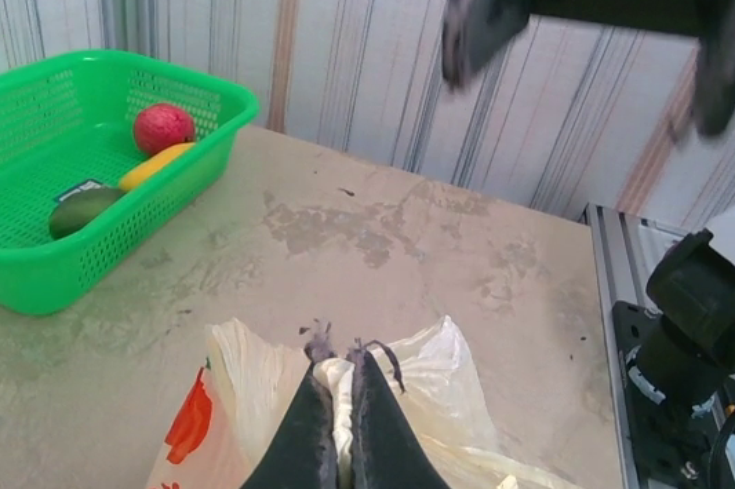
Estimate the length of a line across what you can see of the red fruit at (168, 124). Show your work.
Actual span ≈ 7.1 cm
Edges: (133, 137), (191, 116)
Span in pixels = √((191 − 133)² + (137 − 116)²) = 62 px
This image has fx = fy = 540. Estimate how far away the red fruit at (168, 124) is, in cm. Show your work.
Depth = focal length × actual span / span in pixels = 540 × 7.1 / 62 = 61.8 cm
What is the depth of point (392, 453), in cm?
6.3
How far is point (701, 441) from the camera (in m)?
0.42
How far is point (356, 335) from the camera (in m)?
0.48
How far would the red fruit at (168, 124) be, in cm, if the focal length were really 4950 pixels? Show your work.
Depth = focal length × actual span / span in pixels = 4950 × 7.1 / 62 = 566.9 cm
